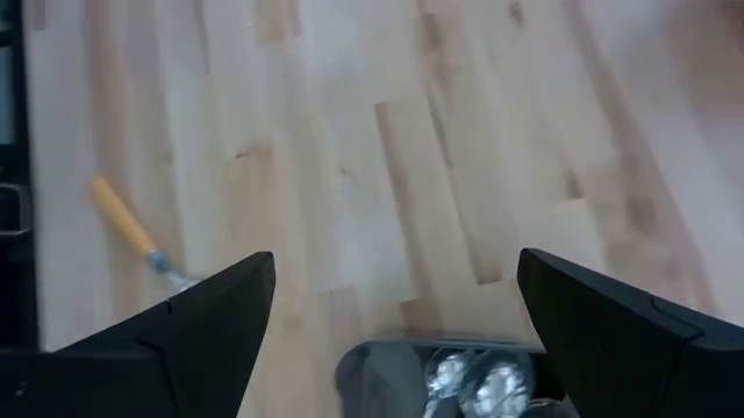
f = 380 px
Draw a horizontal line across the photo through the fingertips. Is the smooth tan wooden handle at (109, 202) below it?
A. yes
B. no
B

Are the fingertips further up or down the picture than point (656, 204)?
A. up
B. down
B

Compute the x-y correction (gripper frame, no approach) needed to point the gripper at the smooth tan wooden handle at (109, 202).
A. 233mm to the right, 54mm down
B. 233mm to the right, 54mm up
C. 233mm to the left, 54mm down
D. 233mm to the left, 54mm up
C

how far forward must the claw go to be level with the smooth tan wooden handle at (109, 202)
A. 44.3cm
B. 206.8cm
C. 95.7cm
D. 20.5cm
D

